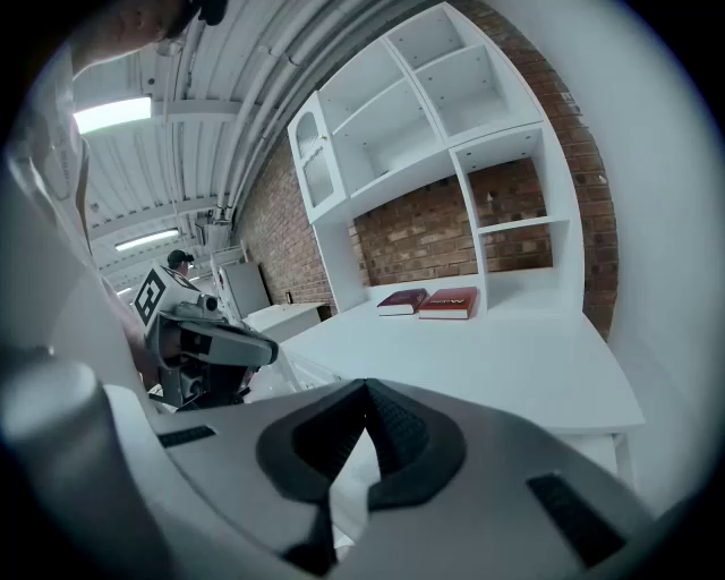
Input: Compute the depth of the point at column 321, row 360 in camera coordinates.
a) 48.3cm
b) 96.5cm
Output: a) 48.3cm
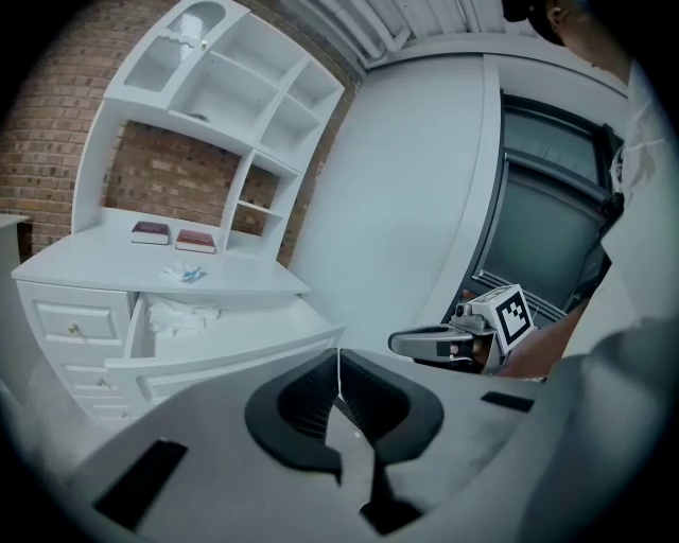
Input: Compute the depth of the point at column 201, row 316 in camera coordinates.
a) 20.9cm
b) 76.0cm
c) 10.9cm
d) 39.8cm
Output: d) 39.8cm
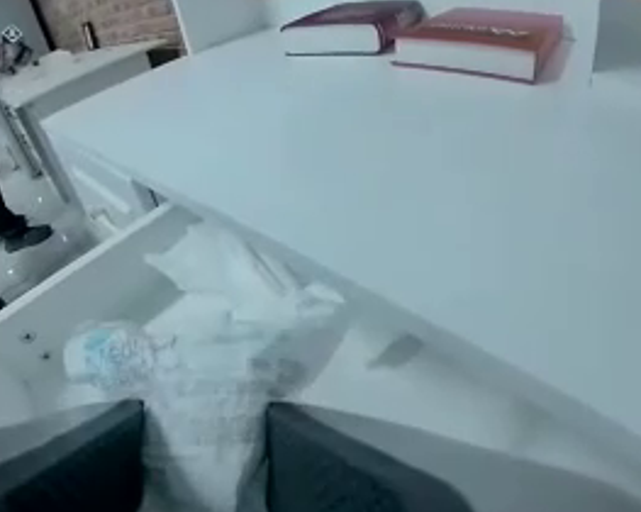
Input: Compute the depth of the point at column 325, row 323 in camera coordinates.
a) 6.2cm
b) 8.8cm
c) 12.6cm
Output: c) 12.6cm
